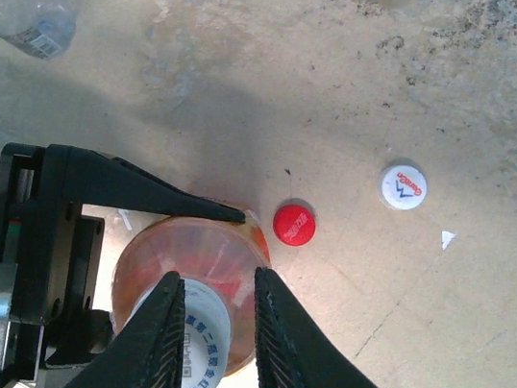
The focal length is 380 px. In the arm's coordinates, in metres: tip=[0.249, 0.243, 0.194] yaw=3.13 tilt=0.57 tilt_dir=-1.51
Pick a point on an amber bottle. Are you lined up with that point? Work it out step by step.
Amber bottle: pixel (197, 255)
Going straight down, the gripper lands at: (227, 259)
Gap right in the picture ≈ -0.012 m
Gap up in the picture ≈ 0.001 m
Picture right, in the arm's axes = (cos(yaw), sin(yaw)) = (cos(3.13), sin(3.13)) = (-1.000, 0.012)
Picture up, in the arm's axes = (-sin(yaw), cos(yaw)) = (-0.012, -1.000)
Move = gap right * picture right + gap up * picture up = -0.012 * (-1.000, 0.012) + 0.001 * (-0.012, -1.000) = (0.012, -0.001) m
New position = tip + move = (0.249, 0.243) + (0.012, -0.001) = (0.261, 0.242) m
Distance to move = sqrt(0.012^2 + (-0.001)^2) = 0.012 m
Lined up (within 0.02 m)? 0.012 < 0.02, so yes
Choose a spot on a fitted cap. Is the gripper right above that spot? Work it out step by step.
Fitted cap: pixel (198, 342)
Going straight down, the gripper lands at: (227, 259)
Gap right in the picture ≈ -0.007 m
Gap up in the picture ≈ -0.014 m
Picture right, in the arm's axes = (cos(yaw), sin(yaw)) = (cos(3.13), sin(3.13)) = (-1.000, 0.012)
Picture up, in the arm's axes = (-sin(yaw), cos(yaw)) = (-0.012, -1.000)
Move = gap right * picture right + gap up * picture up = -0.007 * (-1.000, 0.012) + (-0.014) * (-0.012, -1.000) = (0.007, 0.014) m
New position = tip + move = (0.249, 0.243) + (0.007, 0.014) = (0.256, 0.257) m
Distance to move = sqrt(0.007^2 + 0.014^2) = 0.016 m
Lined up (within 0.02 m)? 0.016 < 0.02, so yes
